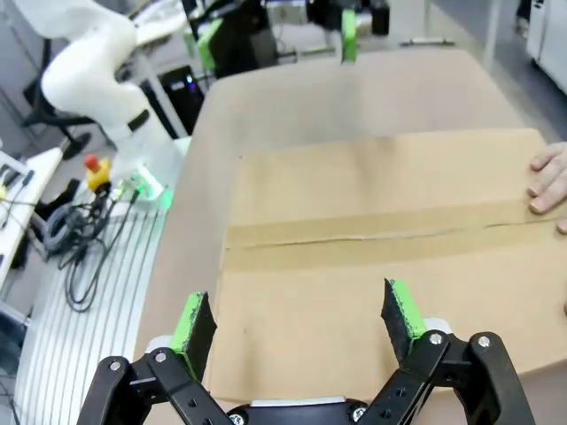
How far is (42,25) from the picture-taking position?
0.38 meters

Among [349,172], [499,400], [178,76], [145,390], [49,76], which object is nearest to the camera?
[499,400]

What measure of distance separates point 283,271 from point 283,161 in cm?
12.5

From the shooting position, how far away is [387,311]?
127 millimetres

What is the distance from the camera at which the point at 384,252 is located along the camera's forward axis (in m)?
0.24

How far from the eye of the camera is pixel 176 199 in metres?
0.48

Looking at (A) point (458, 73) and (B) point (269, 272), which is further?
(A) point (458, 73)

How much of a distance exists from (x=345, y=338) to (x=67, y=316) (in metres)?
0.64

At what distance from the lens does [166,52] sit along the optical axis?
292.9cm

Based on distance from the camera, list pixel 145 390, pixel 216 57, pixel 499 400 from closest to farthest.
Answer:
pixel 499 400, pixel 145 390, pixel 216 57

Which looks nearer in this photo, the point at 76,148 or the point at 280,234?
the point at 280,234

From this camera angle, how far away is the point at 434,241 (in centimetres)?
23.7

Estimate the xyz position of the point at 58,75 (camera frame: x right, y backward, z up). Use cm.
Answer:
(-36.4, -39.7, 23.5)

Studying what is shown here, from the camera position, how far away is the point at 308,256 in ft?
0.84

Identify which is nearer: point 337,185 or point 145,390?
point 145,390

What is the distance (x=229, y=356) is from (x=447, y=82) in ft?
1.89

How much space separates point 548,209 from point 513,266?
0.07 metres

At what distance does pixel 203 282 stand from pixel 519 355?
0.34m

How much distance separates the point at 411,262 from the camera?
0.23m

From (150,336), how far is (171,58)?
3.18 m

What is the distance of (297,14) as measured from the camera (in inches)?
8.60

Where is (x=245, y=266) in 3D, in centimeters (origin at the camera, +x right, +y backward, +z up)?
(-3.1, -26.3, -3.8)

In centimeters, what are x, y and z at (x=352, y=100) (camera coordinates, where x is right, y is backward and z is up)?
(12.0, -53.0, 21.0)
